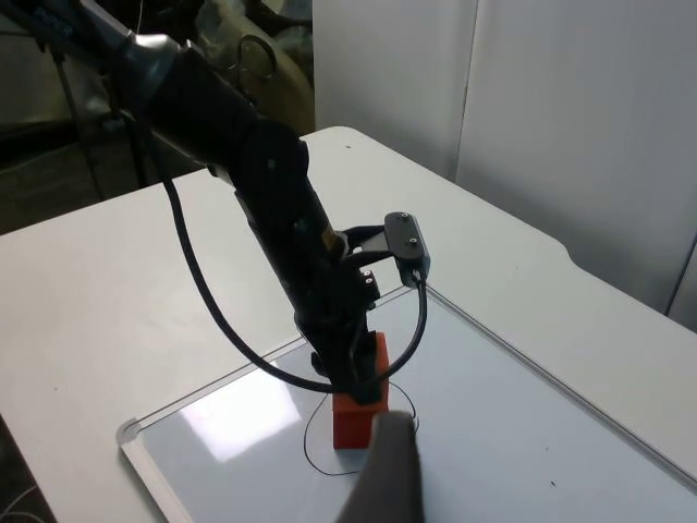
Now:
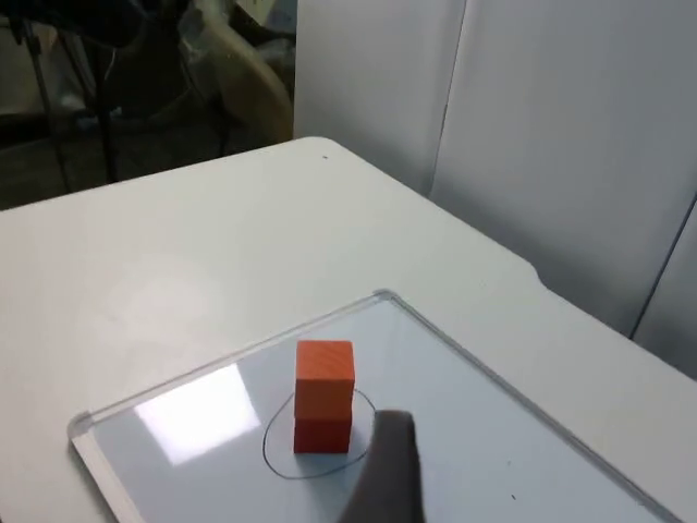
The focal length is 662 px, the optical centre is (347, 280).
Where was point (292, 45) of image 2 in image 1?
[308, 32]
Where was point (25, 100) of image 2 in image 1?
[52, 107]
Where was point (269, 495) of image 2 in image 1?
[313, 489]
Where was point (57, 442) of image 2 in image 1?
[107, 449]
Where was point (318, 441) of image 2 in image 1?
[356, 436]
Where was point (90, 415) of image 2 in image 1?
[138, 421]
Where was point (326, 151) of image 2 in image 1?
[348, 141]
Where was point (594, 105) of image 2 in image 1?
[617, 79]
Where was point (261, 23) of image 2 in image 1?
[277, 11]
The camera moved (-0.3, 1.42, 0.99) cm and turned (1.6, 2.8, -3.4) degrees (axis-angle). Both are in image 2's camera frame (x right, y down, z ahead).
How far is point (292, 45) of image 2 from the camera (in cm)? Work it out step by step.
Same point in image 1: (308, 32)
Lens distortion: small
Without the rotation = (308, 32) rotated by (-1.6, -2.8, 3.4) degrees = (290, 49)
Parallax in y = 49 - 45 = 4 px, too small to triangulate
Depth ≈ 176.7 cm
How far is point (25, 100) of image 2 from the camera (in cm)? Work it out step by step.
Same point in image 1: (52, 107)
Lens distortion: small
Without the rotation = (52, 107) rotated by (-1.6, -2.8, 3.4) degrees = (25, 105)
Parallax in y = 105 - 100 = 5 px, too small to triangulate
Depth ≈ 225.4 cm
